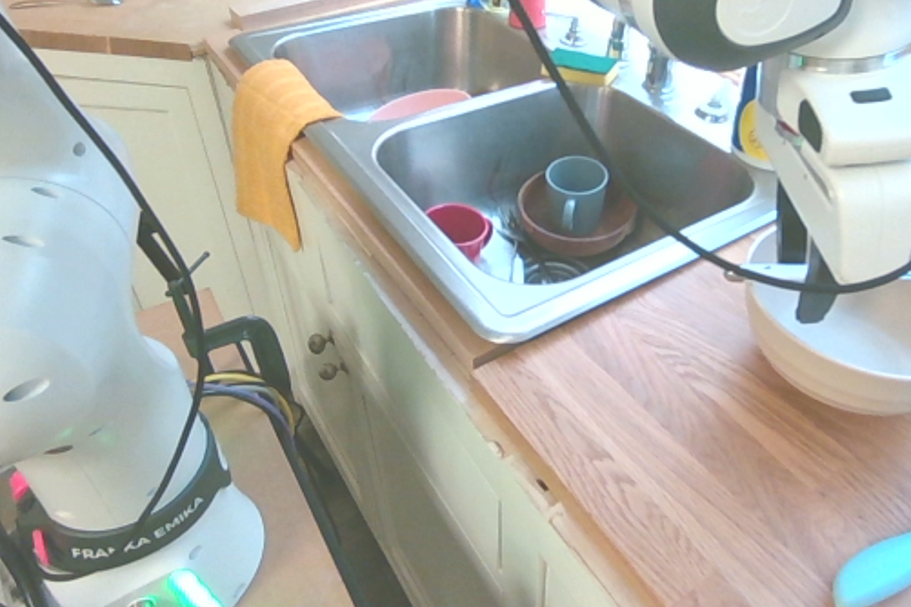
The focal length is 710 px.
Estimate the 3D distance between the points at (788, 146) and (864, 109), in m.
0.106
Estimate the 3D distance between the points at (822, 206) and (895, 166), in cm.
5.3
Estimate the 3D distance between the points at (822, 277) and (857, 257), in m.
0.075
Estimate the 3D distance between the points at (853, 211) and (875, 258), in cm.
3.5
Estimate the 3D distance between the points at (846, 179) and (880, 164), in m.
0.021
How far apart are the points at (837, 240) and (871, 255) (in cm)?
2.1
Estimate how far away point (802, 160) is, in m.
0.466
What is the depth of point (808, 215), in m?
0.464
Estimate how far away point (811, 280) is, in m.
0.492
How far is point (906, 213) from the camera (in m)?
0.392
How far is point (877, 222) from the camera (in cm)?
39.5
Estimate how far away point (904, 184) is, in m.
0.388
